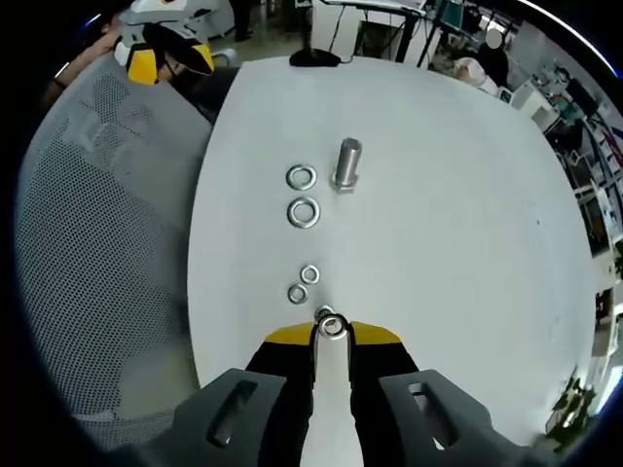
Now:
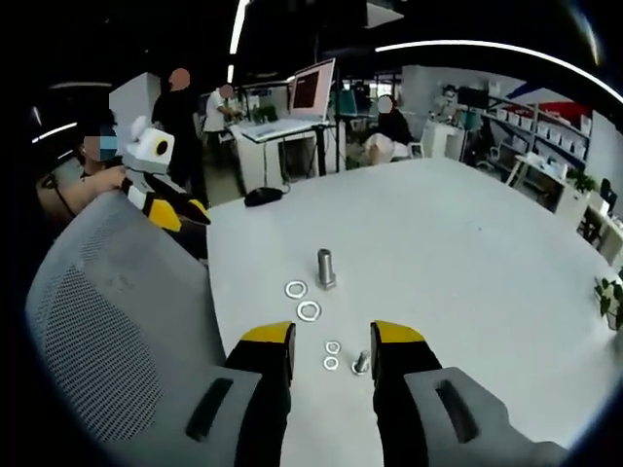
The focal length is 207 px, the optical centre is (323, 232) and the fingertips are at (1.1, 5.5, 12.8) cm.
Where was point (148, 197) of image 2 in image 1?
[131, 51]
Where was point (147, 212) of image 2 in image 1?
[128, 67]
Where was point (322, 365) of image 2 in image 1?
[287, 292]
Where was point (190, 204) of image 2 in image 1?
[193, 51]
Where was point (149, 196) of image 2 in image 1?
[133, 48]
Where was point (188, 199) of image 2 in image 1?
[192, 45]
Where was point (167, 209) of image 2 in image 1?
[150, 61]
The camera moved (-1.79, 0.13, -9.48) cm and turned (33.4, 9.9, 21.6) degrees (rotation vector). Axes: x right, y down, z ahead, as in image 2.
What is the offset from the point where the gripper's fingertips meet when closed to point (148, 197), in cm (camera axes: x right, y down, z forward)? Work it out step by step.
In image 1: (131, 51)
Lens distortion: too large to triangulate
Depth: about 18.0 cm
Right of the camera: about -21.2 cm
Down from the camera: about -4.1 cm
From the fingertips = (right, down, depth) - fingertips = (-21.2, -4.1, 18.0) - (1.1, 5.5, 12.8) = (-22.3, -9.6, 5.2) cm
Between the fingers? no
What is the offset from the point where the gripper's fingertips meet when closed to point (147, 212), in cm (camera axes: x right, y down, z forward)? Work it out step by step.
In image 1: (128, 67)
Lens distortion: too large to triangulate
Depth: about 18.2 cm
Right of the camera: about -21.4 cm
Down from the camera: about -2.4 cm
From the fingertips = (right, down, depth) - fingertips = (-21.4, -2.4, 18.2) - (1.1, 5.5, 12.8) = (-22.5, -7.9, 5.4) cm
Between the fingers? no
